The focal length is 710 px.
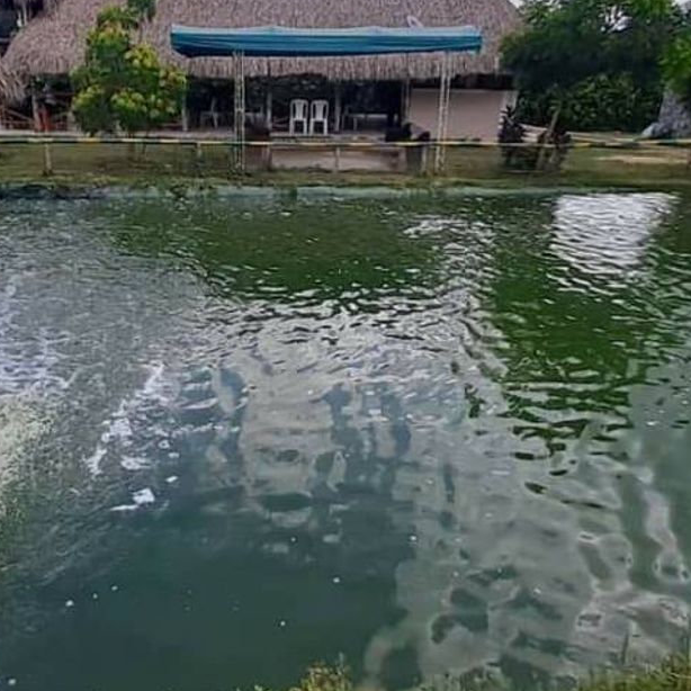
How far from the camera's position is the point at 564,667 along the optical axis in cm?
346

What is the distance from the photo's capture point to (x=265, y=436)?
208 inches

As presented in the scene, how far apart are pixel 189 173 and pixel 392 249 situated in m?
5.60

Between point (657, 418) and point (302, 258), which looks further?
point (302, 258)

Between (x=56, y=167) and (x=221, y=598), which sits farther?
(x=56, y=167)

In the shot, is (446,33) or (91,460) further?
(446,33)

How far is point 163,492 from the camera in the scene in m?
4.56

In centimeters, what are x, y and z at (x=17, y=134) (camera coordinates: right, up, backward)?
(-825, 530, -1659)

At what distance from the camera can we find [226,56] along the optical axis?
16.4 m

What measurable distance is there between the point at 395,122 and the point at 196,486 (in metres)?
17.3

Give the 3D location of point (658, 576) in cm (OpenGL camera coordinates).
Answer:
(163, -121, -411)

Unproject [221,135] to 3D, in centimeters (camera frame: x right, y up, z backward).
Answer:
(-343, 576, -1876)

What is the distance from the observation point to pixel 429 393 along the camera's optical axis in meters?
6.05

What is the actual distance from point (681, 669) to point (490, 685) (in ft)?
2.50

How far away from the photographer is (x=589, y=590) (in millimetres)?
3978

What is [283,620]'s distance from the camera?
143 inches

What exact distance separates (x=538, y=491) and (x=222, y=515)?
6.67 ft

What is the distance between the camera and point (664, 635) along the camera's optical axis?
371 centimetres

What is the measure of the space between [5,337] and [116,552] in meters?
3.60

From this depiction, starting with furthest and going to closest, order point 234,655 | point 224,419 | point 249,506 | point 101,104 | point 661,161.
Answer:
point 661,161 > point 101,104 > point 224,419 > point 249,506 > point 234,655

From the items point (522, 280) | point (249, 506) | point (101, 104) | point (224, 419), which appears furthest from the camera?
point (101, 104)

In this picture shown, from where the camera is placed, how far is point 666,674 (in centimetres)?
304

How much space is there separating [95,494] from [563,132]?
64.6 feet
